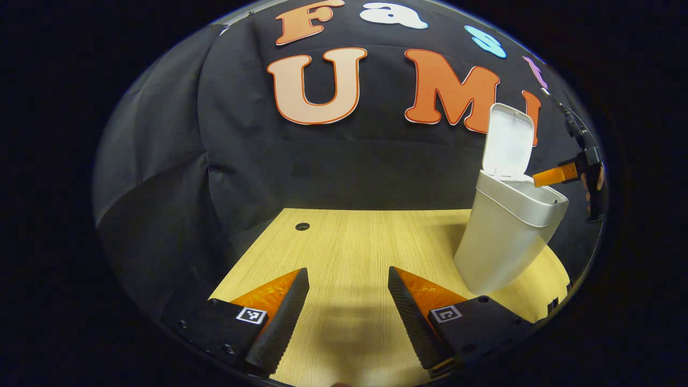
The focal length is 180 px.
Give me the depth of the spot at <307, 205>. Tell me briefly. About 627 mm from the camera.
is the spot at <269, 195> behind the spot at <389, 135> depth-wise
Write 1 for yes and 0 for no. 1
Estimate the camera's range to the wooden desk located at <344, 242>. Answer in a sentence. The camera is 475 mm from the wooden desk located at <344, 242>.
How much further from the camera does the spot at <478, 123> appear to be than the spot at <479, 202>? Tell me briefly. 108 mm farther.
